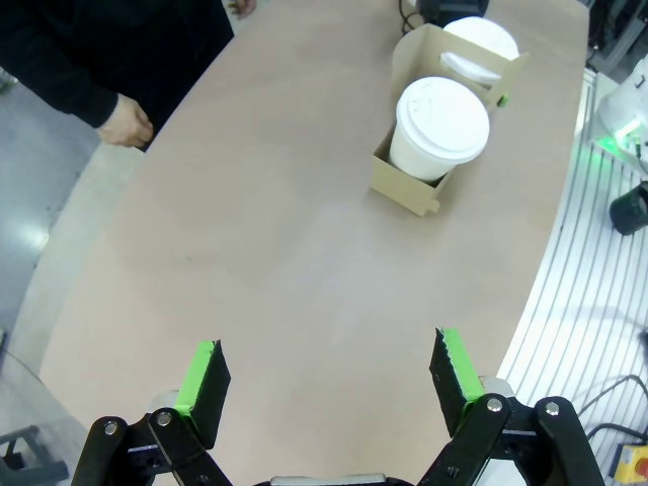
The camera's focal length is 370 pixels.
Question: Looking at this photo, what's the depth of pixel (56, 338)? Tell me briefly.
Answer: The camera is 48.0 cm from pixel (56, 338).

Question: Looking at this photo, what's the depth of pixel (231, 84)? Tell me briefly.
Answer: The camera is 55.9 cm from pixel (231, 84).

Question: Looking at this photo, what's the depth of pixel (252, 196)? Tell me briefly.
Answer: The camera is 50.5 cm from pixel (252, 196).

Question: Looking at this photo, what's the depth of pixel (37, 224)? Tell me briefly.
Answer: The camera is 158.2 cm from pixel (37, 224).

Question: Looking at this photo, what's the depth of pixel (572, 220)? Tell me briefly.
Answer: The camera is 59.9 cm from pixel (572, 220).

